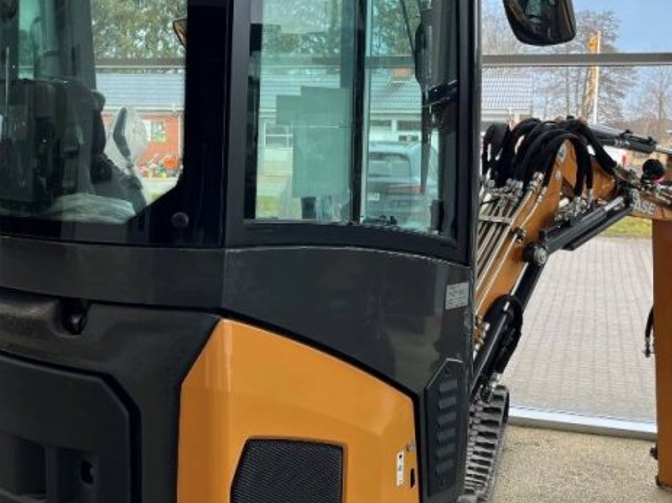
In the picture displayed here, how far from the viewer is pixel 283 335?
60.1 inches

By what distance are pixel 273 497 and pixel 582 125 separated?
213cm

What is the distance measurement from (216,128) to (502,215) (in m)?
1.71

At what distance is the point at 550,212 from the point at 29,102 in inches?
79.8

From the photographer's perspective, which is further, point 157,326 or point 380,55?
point 380,55

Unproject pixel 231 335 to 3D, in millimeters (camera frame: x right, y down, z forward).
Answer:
(-177, 142, 1433)

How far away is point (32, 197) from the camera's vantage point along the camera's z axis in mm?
1546

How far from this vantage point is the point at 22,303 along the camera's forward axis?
5.18 ft

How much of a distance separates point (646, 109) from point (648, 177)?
5.50 ft

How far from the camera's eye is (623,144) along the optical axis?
3618 mm

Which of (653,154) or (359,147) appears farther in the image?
(653,154)

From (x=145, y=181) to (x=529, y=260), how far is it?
1.79 metres

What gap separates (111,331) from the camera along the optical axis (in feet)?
4.81

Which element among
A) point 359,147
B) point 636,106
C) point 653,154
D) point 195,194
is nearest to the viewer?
point 195,194

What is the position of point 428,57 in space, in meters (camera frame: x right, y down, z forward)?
(0.20, -0.42, 1.85)

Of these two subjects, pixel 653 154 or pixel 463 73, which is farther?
pixel 653 154

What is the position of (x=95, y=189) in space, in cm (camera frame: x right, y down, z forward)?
(-43, -11, 149)

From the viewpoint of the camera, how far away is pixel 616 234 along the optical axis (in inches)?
210

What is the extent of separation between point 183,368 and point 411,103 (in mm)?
758

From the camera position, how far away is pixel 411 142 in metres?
1.81

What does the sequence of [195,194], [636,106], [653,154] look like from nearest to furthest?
[195,194] → [653,154] → [636,106]

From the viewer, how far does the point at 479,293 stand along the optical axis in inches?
111

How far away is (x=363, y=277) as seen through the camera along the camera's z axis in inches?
65.9
